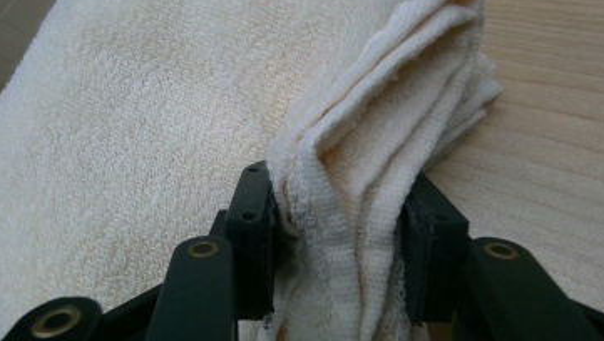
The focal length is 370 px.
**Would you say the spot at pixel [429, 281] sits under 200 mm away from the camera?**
Yes.

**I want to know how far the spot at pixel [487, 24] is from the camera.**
The camera sees the spot at pixel [487, 24] at a depth of 124 mm.

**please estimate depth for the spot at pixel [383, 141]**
The range from the camera to the spot at pixel [383, 141] is 81 mm.

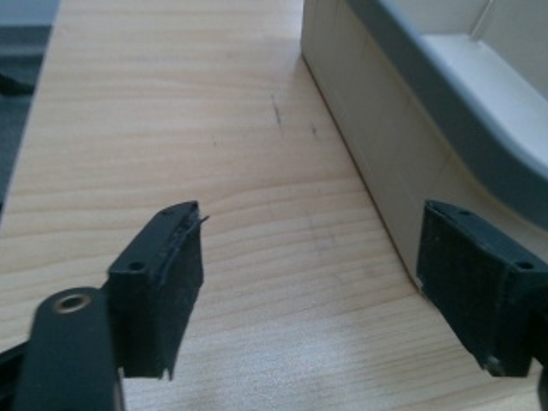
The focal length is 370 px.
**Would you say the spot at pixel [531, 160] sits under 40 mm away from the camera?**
No.

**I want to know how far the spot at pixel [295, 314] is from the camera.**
The camera sees the spot at pixel [295, 314] at a depth of 160 mm.

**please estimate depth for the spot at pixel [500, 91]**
The range from the camera to the spot at pixel [500, 91] is 283 mm.

